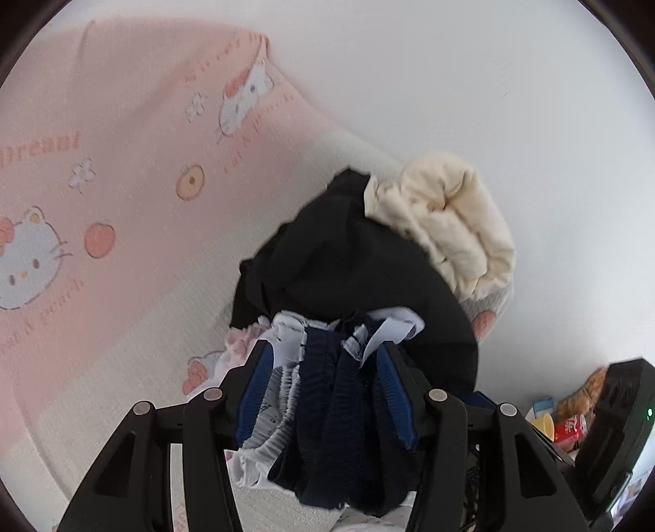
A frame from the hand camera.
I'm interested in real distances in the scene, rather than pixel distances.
Q: The point at (480, 309) to the point at (283, 306), how far?
A: ~0.296 m.
Q: Seen from the camera, which is farther off, the point at (275, 222) or the point at (448, 254)?
A: The point at (275, 222).
Q: Can you tell how much farther the camera is from the point at (198, 367) than from the point at (446, 442)?
A: ~0.269 m.
Q: Estimate depth: the point at (480, 309).
A: ~0.321 m.
Q: Please give distance of the point at (446, 442) from the point at (198, 367).
A: ~0.357 m.
Q: Distance of the point at (430, 312) from the lens?
A: ~0.167 m.
Q: Determine the distance from the point at (275, 222) to the point at (448, 254).
A: ~0.320 m.
